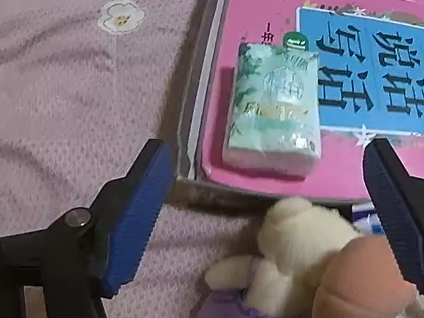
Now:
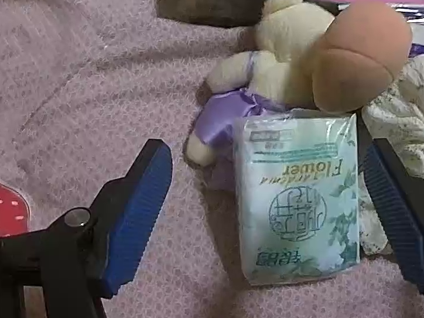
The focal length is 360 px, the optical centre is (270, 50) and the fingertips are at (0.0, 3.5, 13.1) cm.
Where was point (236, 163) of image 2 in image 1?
out of view
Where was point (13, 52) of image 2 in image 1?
[3, 218]
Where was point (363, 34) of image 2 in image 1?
[363, 283]
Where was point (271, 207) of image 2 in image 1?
out of view
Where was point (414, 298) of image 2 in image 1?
out of view
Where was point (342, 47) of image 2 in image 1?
[342, 296]
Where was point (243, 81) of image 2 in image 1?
[242, 287]
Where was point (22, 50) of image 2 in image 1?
[13, 218]
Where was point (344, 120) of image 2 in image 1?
out of view
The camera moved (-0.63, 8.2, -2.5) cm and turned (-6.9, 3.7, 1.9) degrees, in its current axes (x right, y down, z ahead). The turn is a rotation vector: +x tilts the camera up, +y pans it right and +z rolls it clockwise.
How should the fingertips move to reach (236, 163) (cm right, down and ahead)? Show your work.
Match in image 1: out of view, so can't triangulate
Depth by eye ≈ 14.7 cm
Right of the camera = (x - centre x) · depth / focal length = (236 - 270) · 14.7 / 360 = -1.4 cm
Down from the camera = (y - centre y) · depth / focal length = (163 - 50) · 14.7 / 360 = 4.6 cm
From the fingertips = (right, down, depth) - fingertips = (-1.4, 4.6, 14.7) - (0.0, 3.5, 13.1) = (-1.4, 1.1, 1.6) cm
Between the fingers? maybe
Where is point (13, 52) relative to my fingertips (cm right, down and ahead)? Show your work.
Match in image 1: (3, 218)
Lens distortion: too large to triangulate
Depth by eye ≈ 17.3 cm
Right of the camera ≈ -15.2 cm
Down from the camera ≈ 0.1 cm
From the fingertips = (right, down, depth) - fingertips = (-15.2, 0.1, 17.3) - (0.0, 3.5, 13.1) = (-15.2, -3.4, 4.2) cm
Between the fingers? no
